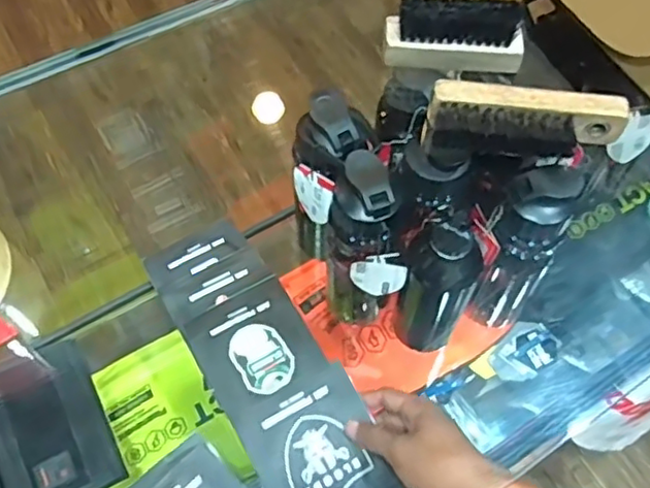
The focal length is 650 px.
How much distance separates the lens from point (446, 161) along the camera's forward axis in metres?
0.507

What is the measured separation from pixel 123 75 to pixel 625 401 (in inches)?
62.35

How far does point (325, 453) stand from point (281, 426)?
45mm

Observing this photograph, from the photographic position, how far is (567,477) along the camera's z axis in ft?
4.686

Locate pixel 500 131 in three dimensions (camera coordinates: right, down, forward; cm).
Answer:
(11.0, -7.0, 39.8)

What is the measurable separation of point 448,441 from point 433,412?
38 millimetres

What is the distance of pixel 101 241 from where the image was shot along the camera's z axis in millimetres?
1686

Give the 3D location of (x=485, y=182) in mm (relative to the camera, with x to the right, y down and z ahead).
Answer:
(145, -56, 578)

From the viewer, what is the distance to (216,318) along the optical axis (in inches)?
26.18

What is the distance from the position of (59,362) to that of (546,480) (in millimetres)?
1147

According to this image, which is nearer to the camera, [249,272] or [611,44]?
[611,44]

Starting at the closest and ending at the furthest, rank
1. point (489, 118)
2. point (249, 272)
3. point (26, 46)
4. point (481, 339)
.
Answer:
1. point (489, 118)
2. point (249, 272)
3. point (481, 339)
4. point (26, 46)

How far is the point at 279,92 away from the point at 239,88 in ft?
1.330

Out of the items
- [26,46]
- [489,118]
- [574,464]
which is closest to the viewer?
[489,118]

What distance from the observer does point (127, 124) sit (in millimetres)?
751

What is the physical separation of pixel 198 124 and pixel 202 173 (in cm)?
15.0

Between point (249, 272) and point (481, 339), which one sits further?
point (481, 339)

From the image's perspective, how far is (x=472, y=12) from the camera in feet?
1.391

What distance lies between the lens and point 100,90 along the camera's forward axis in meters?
1.925

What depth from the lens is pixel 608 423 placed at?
3.931ft

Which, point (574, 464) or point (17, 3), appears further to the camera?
point (17, 3)

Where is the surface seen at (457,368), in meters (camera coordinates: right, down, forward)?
(0.170, 0.159, 0.826)

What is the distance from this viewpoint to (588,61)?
55.8cm
